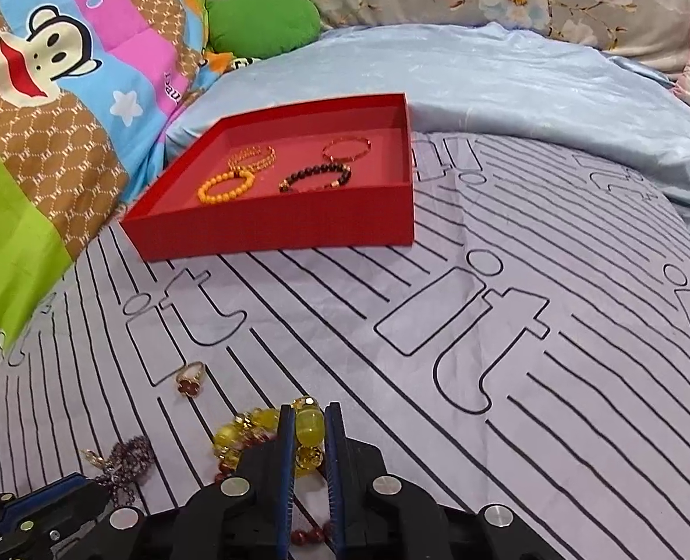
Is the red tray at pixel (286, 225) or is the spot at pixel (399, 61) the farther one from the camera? The spot at pixel (399, 61), it's more distant.
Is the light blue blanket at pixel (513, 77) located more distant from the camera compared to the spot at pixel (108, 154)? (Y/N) Y
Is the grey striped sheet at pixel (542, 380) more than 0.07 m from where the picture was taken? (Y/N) Y
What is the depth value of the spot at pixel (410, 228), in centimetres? Around 24.2 cm.
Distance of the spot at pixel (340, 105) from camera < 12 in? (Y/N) N
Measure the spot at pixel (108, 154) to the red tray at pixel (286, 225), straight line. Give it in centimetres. Estimated: 33.2 cm.
